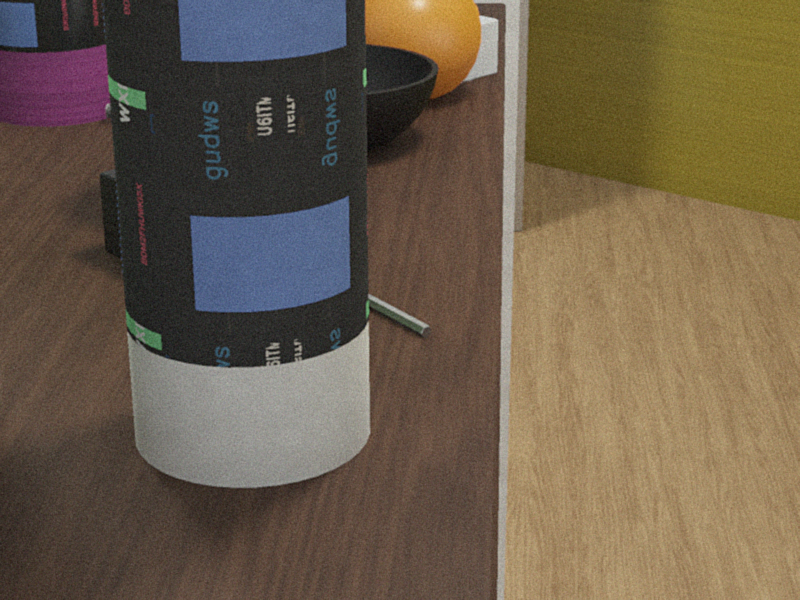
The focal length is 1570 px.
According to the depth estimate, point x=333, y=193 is 45.5 cm from the camera.
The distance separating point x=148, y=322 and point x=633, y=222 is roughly 302.1 cm.
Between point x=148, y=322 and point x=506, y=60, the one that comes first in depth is point x=148, y=322.
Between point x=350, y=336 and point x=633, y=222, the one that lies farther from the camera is point x=633, y=222.
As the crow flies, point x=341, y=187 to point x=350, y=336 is 4.9 cm.
